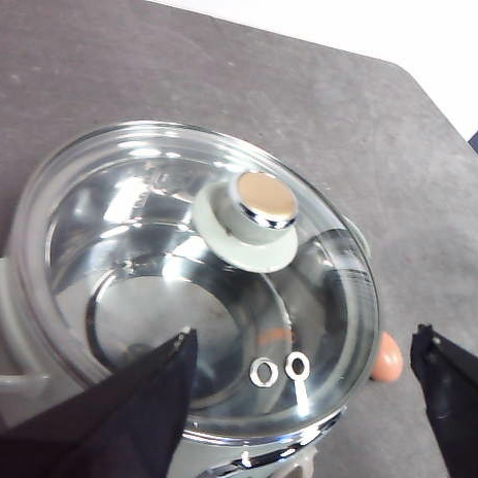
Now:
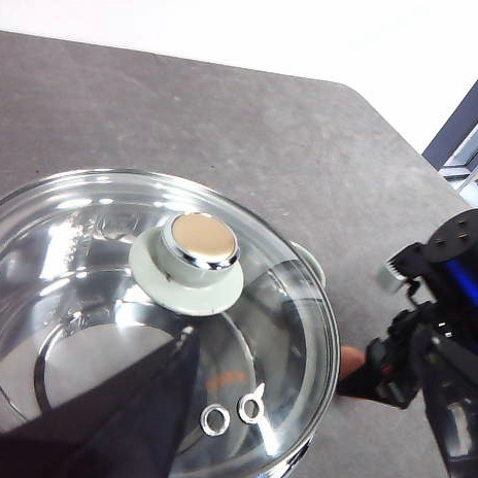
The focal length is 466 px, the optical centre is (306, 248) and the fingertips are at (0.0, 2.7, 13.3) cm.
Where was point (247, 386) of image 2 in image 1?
[287, 348]
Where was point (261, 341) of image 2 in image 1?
[300, 308]
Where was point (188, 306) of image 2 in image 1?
[243, 261]
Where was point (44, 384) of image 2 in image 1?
[95, 322]
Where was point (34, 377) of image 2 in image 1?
[87, 313]
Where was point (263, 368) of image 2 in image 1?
[302, 333]
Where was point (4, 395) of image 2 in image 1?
[65, 323]
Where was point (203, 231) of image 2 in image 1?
[266, 190]
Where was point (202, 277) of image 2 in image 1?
[260, 235]
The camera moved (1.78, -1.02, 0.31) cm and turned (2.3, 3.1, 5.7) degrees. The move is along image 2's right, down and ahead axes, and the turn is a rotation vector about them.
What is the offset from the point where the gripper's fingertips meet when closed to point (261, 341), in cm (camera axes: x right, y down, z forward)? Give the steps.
Match in image 1: (300, 308)
Lens distortion: small
Corrected for the turn = (300, 308) rotated by (-2.3, -3.1, -5.7) degrees = (282, 329)
Shift in x = 282 - 261 = 21 px
Pixels from centre = 282 - 306 = -24 px
Depth = (focal length * move right - pixels from centre * move ahead) / shift = (466 * 1.78 - (-24) * 0.31) / 21 = (829.48 - (-7.44)) / 21 = 836.92 / 21 = 39.9 cm
Right of the camera = (x - centre x) * depth / focal length = (261 - 306) * 39.9 / 466 = -3.9 cm
Down from the camera = (y - centre y) * depth / focal length = (341 - 248) * 39.9 / 466 = 8.0 cm
From the fingertips = (right, down, depth) - fingertips = (-3.9, 8.0, 39.9) - (0.0, 2.7, 13.3) = (-3.9, 5.3, 26.6) cm
If I closed now, would that point be between the fingertips? no
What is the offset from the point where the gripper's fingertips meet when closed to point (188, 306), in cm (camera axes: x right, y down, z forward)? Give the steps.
Match in image 1: (243, 261)
Lens distortion: small
Corrected for the turn = (243, 261) rotated by (-2.3, -3.1, -5.7) degrees = (220, 287)
Shift in x = 220 - 188 = 32 px
Pixels from centre = 220 - 306 = -86 px
Depth = (focal length * move right - pixels from centre * move ahead) / shift = (466 * 1.78 - (-86) * 0.31) / 32 = (829.48 - (-26.66)) / 32 = 856.14 / 32 = 26.8 cm
Right of the camera = (x - centre x) * depth / focal length = (188 - 306) * 26.8 / 466 = -6.8 cm
Down from the camera = (y - centre y) * depth / focal length = (306 - 248) * 26.8 / 466 = 3.3 cm
From the fingertips = (right, down, depth) - fingertips = (-6.8, 3.3, 26.8) - (0.0, 2.7, 13.3) = (-6.8, 0.6, 13.5) cm
If I closed now, would that point be between the fingertips? no
